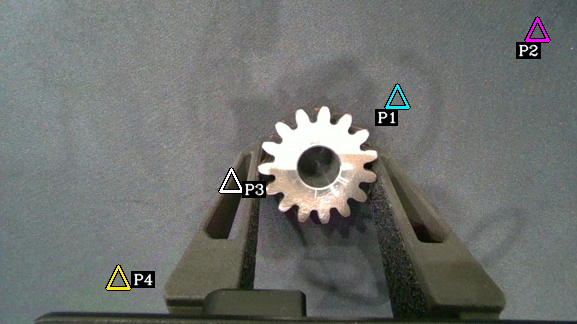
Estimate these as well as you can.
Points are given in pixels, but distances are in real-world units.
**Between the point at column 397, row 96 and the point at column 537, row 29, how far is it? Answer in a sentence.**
The direct distance between the point at column 537, row 29 and the point at column 397, row 96 works out to 6 centimeters.

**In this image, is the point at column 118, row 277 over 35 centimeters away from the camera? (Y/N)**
N

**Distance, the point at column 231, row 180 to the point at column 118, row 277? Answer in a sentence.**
The vector from the point at column 231, row 180 to the point at column 118, row 277 has a length of 9 centimeters.

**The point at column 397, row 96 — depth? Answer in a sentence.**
The point at column 397, row 96 has a depth from the camera of 13 centimeters.

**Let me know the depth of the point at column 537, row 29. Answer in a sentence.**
Looking through the camera, the point at column 537, row 29 is about 12 centimeters away.

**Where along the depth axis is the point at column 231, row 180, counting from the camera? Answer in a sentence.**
From the viewpoint of this photo, the point at column 231, row 180 is 10 centimeters away.

